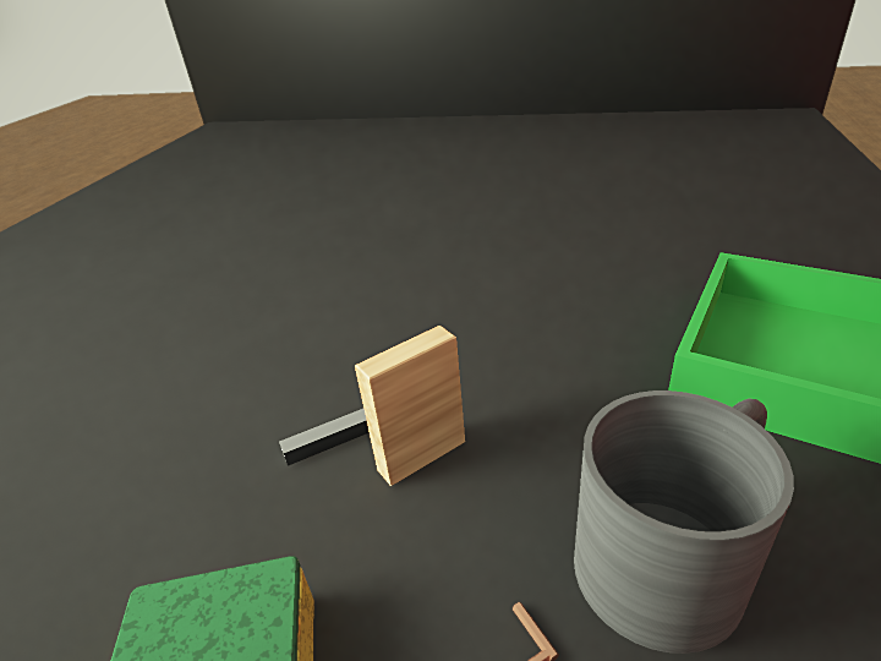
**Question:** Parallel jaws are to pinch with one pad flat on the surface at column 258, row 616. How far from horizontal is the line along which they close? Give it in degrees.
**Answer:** 90

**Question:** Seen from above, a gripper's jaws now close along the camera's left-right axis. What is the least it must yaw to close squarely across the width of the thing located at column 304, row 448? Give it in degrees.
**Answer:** 67

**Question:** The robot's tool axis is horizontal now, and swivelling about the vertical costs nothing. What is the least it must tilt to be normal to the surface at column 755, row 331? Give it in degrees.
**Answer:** 90

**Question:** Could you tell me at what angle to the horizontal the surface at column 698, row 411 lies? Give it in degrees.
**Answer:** 90

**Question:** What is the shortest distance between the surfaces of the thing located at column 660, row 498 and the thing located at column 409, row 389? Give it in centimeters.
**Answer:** 8.4

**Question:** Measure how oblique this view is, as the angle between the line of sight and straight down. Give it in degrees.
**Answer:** 55

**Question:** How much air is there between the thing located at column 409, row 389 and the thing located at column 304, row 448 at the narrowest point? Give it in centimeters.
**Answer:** 2.8

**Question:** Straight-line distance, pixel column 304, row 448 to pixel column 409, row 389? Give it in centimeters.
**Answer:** 8.6

